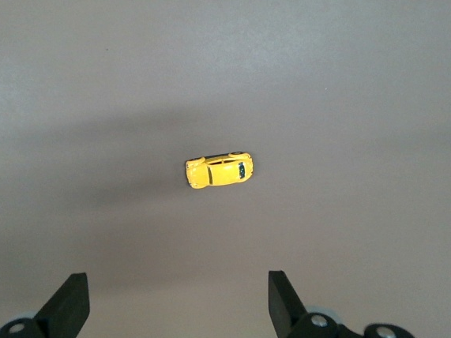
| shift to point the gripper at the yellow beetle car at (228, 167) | Right: 0.058 meters / up: 0.019 meters |
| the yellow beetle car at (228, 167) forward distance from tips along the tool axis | 0.315 meters |
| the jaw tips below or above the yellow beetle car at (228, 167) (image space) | Below |
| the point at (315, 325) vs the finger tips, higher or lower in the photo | Lower |
